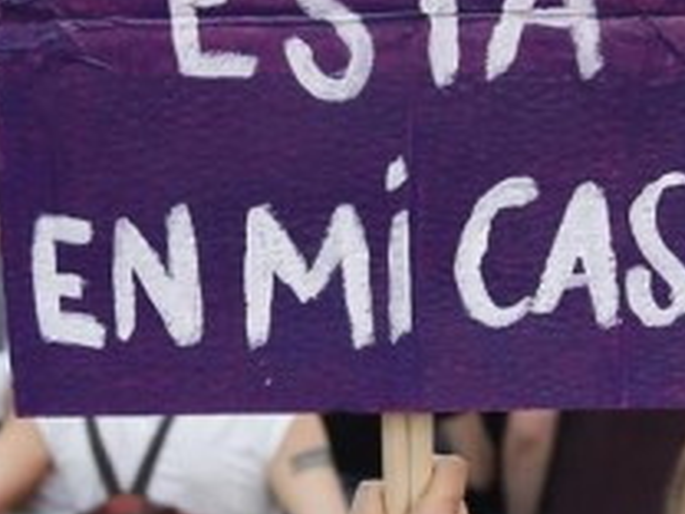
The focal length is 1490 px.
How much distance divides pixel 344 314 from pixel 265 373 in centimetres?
9

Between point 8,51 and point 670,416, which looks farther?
point 670,416

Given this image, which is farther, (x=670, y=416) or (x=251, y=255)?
(x=670, y=416)

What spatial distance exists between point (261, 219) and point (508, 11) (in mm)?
287

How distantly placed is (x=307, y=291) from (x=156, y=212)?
157 millimetres

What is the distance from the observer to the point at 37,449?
252cm

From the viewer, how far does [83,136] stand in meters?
1.31

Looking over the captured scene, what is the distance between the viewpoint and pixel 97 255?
1.35 metres

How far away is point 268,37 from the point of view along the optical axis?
1291mm

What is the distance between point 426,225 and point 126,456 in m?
1.27

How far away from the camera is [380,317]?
1.38 m

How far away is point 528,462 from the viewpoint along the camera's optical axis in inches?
120

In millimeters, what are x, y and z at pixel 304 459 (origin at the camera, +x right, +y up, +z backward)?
(-64, -340, -2532)

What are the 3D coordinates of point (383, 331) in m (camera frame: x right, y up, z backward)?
(0.04, -0.07, -1.38)

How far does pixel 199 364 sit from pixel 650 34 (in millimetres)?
506

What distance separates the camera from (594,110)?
51.6 inches

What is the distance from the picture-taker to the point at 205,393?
4.56 ft

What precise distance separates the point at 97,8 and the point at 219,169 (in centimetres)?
18

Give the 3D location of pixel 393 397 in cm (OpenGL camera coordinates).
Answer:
(5, -13, -137)

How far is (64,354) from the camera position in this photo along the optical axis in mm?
1381
